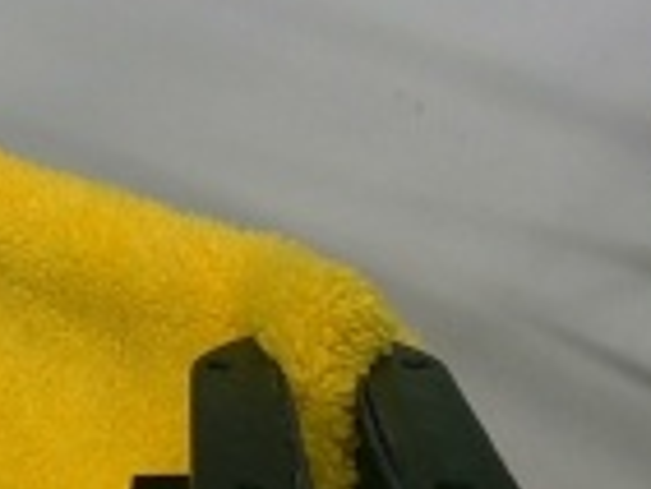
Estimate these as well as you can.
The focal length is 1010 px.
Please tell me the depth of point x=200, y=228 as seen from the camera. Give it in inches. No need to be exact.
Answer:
5 inches
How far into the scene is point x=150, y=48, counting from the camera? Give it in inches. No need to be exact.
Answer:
11 inches
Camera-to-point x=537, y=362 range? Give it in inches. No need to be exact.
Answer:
7 inches
